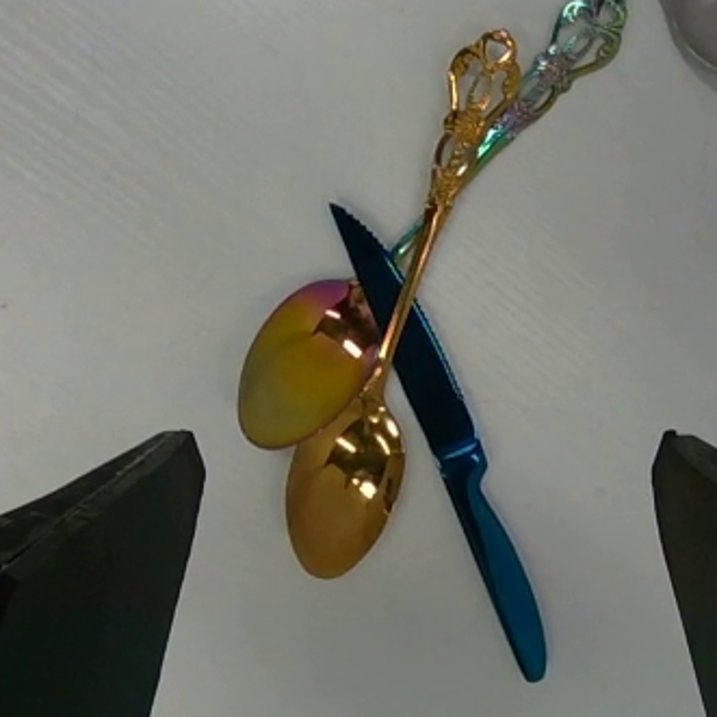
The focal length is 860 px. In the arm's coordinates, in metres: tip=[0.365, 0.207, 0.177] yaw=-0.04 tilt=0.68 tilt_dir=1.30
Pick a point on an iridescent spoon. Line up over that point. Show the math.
Iridescent spoon: at (310, 358)
Where the gripper would land: (347, 303)
Offset right in the image ≈ -0.013 m
Offset up in the image ≈ -0.018 m
Image right, in the arm's axes = (cos(yaw), sin(yaw)) = (cos(-0.04), sin(-0.04)) = (0.999, -0.040)
Image up, in the arm's axes = (-sin(yaw), cos(yaw)) = (0.040, 0.999)
Move = offset right × image right + offset up × image up = -0.013 × (0.999, -0.040) + (-0.018) × (0.040, 0.999) = (-0.014, -0.017) m
Target = tip + move = (0.365, 0.207) + (-0.014, -0.017) = (0.351, 0.190) m
Distance to move = √((-0.014)² + (-0.017)²) = 0.022 m
Lined up before moving (within 0.02 m)? 0.022 ≥ 0.02, so no
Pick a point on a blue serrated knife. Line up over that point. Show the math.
Blue serrated knife: at (425, 377)
Where the gripper would land: (347, 303)
Offset right in the image ≈ 0.029 m
Offset up in the image ≈ -0.031 m
Image right, in the arm's axes = (cos(yaw), sin(yaw)) = (cos(-0.04), sin(-0.04)) = (0.999, -0.040)
Image up, in the arm's axes = (-sin(yaw), cos(yaw)) = (0.040, 0.999)
Move = offset right × image right + offset up × image up = 0.029 × (0.999, -0.040) + (-0.031) × (0.040, 0.999) = (0.028, -0.032) m
Target = tip + move = (0.365, 0.207) + (0.028, -0.032) = (0.393, 0.175) m
Distance to move = √(0.028² + (-0.032)²) = 0.043 m
Lined up before moving (within 0.02 m)? 0.043 ≥ 0.02, so no
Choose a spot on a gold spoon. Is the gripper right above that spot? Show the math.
Gold spoon: at (349, 466)
Where the gripper would land: (347, 303)
Offset right in the image ≈ -0.001 m
Offset up in the image ≈ -0.059 m
Image right, in the arm's axes = (cos(yaw), sin(yaw)) = (cos(-0.04), sin(-0.04)) = (0.999, -0.040)
Image up, in the arm's axes = (-sin(yaw), cos(yaw)) = (0.040, 0.999)
Move = offset right × image right + offset up × image up = -0.001 × (0.999, -0.040) + (-0.059) × (0.040, 0.999) = (-0.003, -0.059) m
Target = tip + move = (0.365, 0.207) + (-0.003, -0.059) = (0.362, 0.148) m
Distance to move = √((-0.003)² + (-0.059)²) = 0.059 m
Lined up (within 0.02 m)? 0.059 ≥ 0.02, so no
